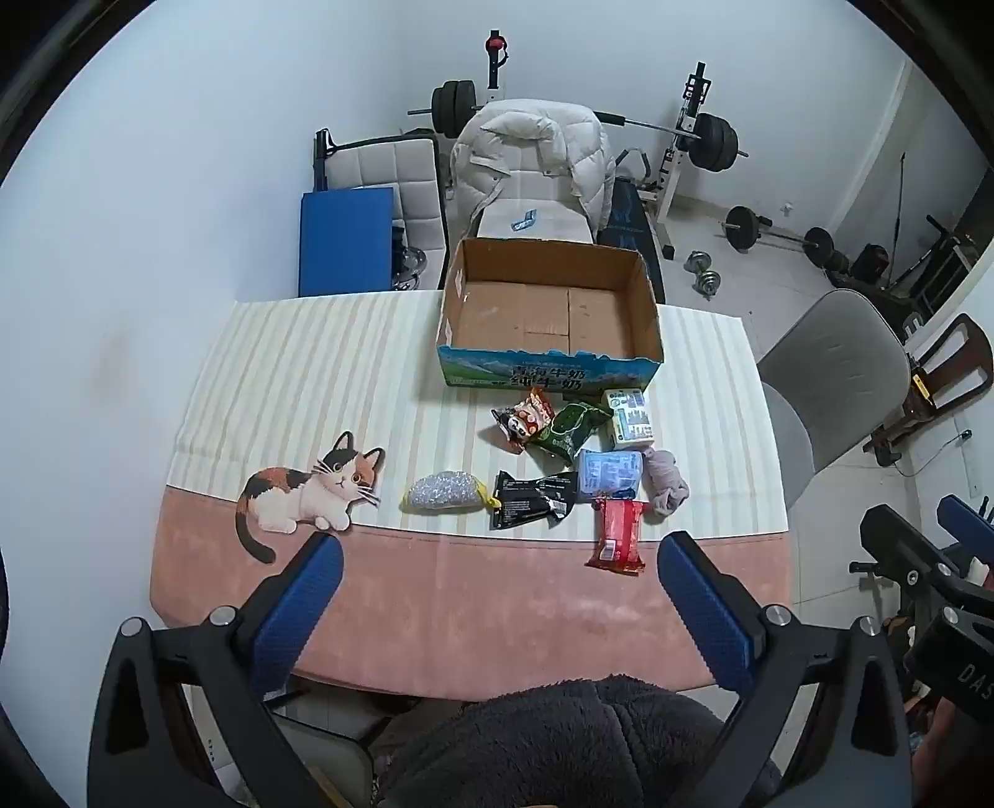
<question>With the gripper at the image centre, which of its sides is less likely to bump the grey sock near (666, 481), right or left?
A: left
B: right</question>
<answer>A</answer>
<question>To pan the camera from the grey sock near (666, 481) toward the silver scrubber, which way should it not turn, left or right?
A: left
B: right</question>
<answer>B</answer>
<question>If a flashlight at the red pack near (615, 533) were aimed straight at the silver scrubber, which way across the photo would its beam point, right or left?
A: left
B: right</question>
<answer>A</answer>
